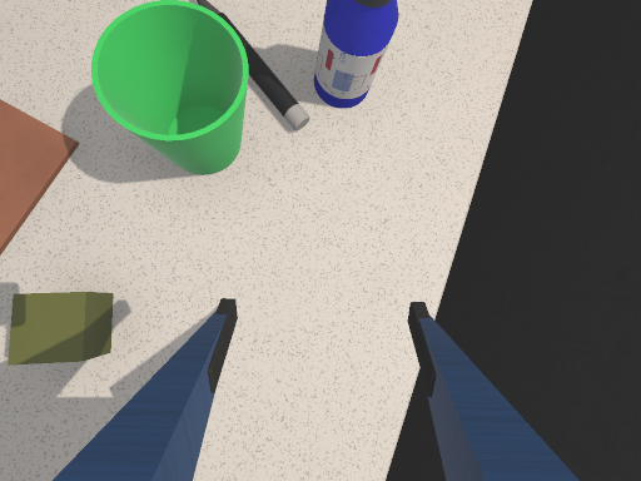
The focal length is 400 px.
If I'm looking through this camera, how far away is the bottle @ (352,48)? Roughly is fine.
239 millimeters, roughly.
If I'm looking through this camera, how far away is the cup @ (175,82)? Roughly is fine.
266 millimeters, roughly.
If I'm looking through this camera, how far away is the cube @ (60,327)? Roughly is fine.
230 millimeters, roughly.
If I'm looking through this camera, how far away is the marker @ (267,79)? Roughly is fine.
293 millimeters, roughly.
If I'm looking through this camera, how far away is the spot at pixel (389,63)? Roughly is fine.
323 millimeters, roughly.
